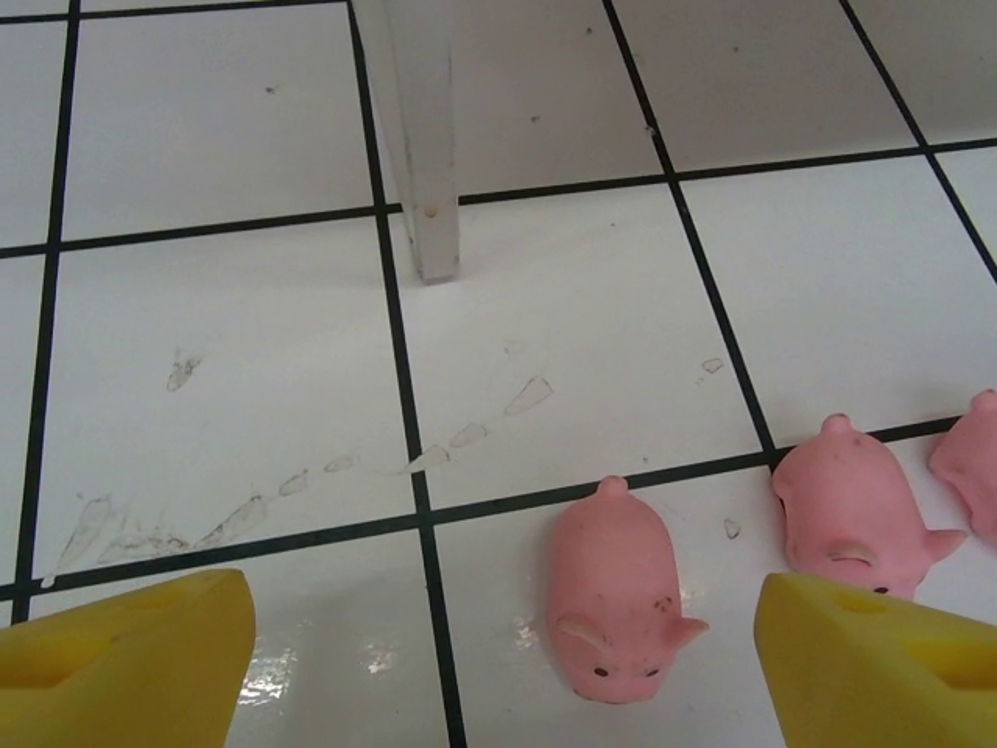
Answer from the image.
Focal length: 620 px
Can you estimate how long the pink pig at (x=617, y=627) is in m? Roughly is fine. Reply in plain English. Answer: Roughly 0.04 m at its longest.
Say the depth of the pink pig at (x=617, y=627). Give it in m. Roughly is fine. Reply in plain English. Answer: Close to 0.13 m.
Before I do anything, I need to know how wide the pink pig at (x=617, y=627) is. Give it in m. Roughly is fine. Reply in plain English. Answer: roughly 0.03 m
